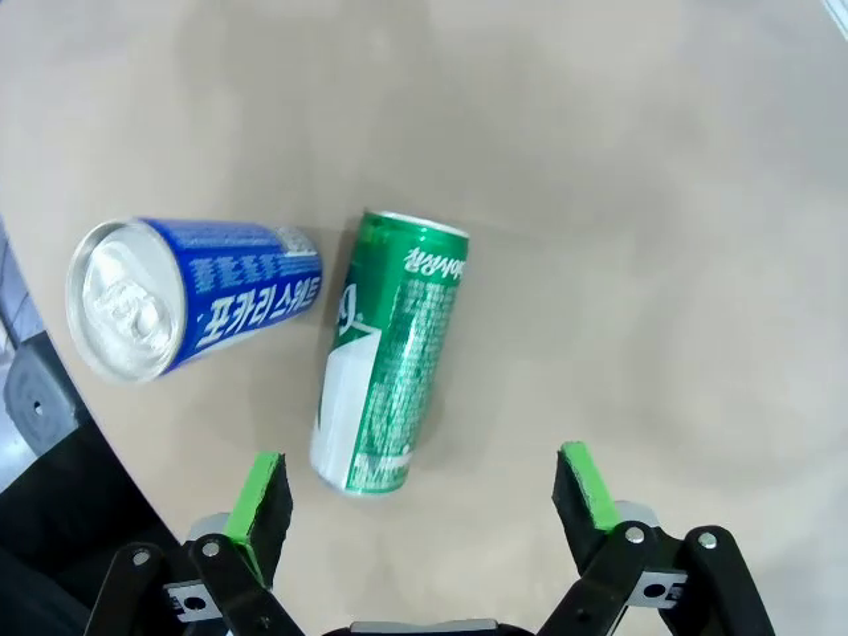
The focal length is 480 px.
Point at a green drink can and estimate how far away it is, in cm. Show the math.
Pixel: (407, 264)
Edges: (334, 342), (434, 369)
Size in pixels = √((434 - 334)² + (369 - 342)²) = 104 px
Actual size ≈ 4.6 cm
Distance from the camera = focal length × actual size / size in pixels = 480 × 4.6 / 104 = 21.2 cm
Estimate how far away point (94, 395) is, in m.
0.29
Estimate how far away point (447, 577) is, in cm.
27.6
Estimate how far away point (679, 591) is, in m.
0.09
